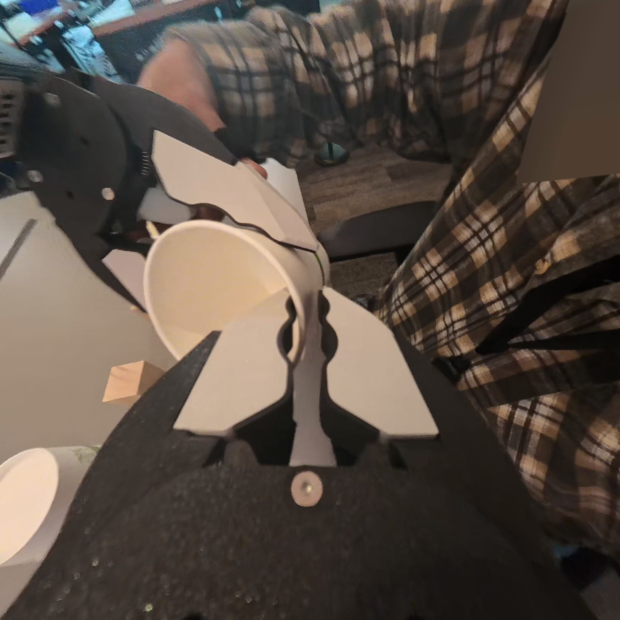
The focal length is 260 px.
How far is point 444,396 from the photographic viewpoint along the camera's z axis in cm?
7.2

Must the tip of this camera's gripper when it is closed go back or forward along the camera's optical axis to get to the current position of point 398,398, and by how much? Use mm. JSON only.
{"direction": "back", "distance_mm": 72}

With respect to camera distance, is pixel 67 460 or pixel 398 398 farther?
pixel 67 460

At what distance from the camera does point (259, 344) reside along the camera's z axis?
8.9 cm

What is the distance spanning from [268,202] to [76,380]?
38.2cm

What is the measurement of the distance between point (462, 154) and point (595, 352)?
22.1 centimetres

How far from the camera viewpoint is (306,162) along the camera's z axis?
182.1 cm

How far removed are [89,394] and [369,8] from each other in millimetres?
496

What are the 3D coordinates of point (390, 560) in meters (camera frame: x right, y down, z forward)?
(0.013, 0.040, 0.041)

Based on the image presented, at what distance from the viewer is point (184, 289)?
14.2 cm

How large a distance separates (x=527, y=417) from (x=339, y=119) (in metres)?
0.315

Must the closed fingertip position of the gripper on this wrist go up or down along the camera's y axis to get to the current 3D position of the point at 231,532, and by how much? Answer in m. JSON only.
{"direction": "down", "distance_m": 0.047}

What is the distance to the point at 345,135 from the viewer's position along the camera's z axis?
0.874 ft

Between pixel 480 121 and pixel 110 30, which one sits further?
pixel 110 30

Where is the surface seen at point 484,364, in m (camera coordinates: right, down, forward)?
(0.165, 0.051, 0.247)

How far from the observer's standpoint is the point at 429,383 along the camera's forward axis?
0.076 metres

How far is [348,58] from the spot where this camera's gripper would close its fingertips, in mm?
220

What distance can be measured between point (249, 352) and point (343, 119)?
0.872 ft

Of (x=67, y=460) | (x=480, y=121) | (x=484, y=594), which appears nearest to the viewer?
(x=484, y=594)

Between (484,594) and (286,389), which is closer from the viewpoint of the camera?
(484,594)

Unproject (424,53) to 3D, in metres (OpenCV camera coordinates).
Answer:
(0.101, -0.225, 0.229)

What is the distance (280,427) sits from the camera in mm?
74

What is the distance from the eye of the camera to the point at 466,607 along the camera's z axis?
0.122 feet

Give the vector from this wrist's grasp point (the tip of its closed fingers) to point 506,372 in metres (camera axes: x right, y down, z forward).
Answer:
(0.175, 0.065, 0.087)

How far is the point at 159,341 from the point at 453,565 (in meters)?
0.380

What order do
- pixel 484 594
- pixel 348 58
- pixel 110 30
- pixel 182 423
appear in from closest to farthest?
pixel 484 594 < pixel 182 423 < pixel 348 58 < pixel 110 30

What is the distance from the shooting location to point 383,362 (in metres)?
0.083
